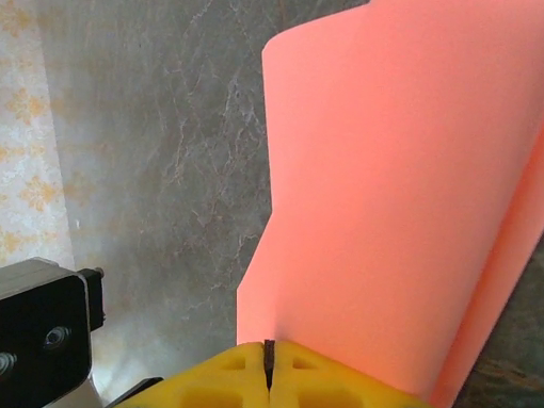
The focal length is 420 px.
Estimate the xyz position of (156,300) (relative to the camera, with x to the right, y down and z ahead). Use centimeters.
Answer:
(-6.7, 5.7, 24.2)

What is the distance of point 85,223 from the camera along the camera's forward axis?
0.45 m

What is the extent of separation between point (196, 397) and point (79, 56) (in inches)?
14.04

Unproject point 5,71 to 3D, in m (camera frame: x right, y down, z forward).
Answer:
(-0.423, -0.210, 0.659)

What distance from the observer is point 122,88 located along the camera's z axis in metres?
0.24

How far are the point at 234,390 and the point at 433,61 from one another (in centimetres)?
6.3

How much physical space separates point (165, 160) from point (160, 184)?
0.054 ft

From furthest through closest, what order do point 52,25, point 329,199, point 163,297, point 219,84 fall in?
point 52,25
point 163,297
point 219,84
point 329,199

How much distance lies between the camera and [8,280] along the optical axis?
0.13 meters

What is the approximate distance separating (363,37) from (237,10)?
0.06 meters

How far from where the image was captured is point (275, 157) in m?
0.10

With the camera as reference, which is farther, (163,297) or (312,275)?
(163,297)

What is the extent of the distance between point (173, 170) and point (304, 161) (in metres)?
0.11

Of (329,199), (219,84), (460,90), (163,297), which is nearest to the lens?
(460,90)

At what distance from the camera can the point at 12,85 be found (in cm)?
66.2

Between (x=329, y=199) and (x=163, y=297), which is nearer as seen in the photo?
(x=329, y=199)

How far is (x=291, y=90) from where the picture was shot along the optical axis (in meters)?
0.10

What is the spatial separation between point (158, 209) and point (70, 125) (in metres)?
0.31

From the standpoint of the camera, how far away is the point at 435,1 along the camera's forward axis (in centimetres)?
6.4

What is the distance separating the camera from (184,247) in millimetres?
186

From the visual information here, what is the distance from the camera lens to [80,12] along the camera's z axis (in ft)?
1.07

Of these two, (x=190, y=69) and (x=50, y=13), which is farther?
(x=50, y=13)

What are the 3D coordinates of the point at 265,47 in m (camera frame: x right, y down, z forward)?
(-0.002, -0.040, 0.105)
